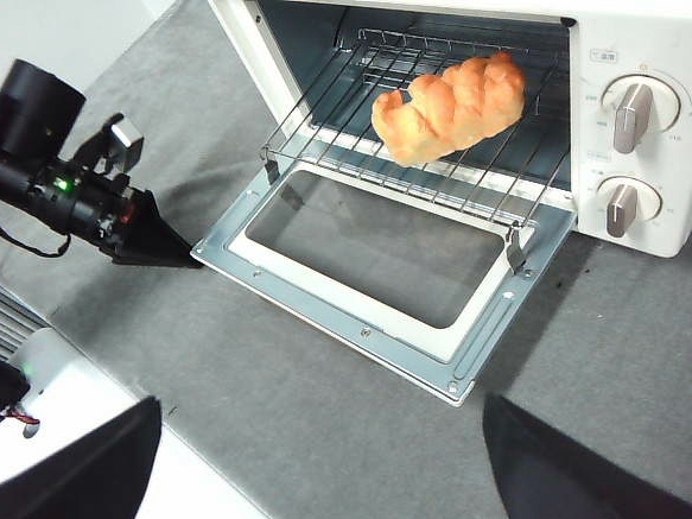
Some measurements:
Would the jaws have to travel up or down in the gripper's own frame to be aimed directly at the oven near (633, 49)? up
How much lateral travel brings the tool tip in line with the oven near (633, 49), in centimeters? 14.5cm to the right
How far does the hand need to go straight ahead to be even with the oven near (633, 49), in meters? 0.169m
